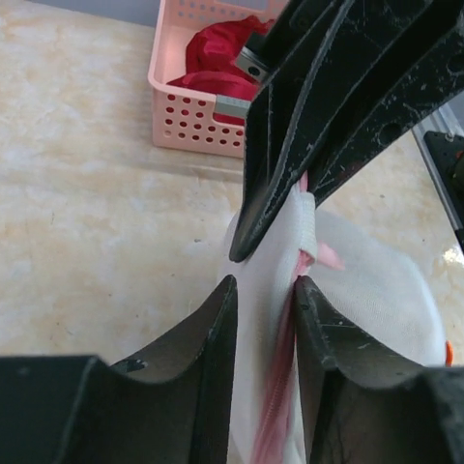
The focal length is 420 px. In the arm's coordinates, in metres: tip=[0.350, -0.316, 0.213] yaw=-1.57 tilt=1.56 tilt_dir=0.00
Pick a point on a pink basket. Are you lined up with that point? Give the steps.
Pink basket: pixel (187, 130)
Where the gripper would land, going straight down: (266, 286)
Offset right in the picture ~ -0.056 m
Offset up in the picture ~ 0.280 m
Picture right, in the arm's axes = (cos(yaw), sin(yaw)) = (cos(-1.57), sin(-1.57)) = (0.001, -1.000)
Picture up, in the arm's axes = (-sin(yaw), cos(yaw)) = (1.000, 0.001)
Move = offset right * picture right + offset up * picture up = -0.056 * (0.001, -1.000) + 0.280 * (1.000, 0.001) = (0.280, 0.056) m
Goal = tip + move = (0.350, -0.316) + (0.280, 0.056) = (0.630, -0.260) m
Length of the move = sqrt(0.280**2 + 0.056**2) = 0.286 m
Lined up (within 0.02 m)? 0.286 >= 0.02, so no
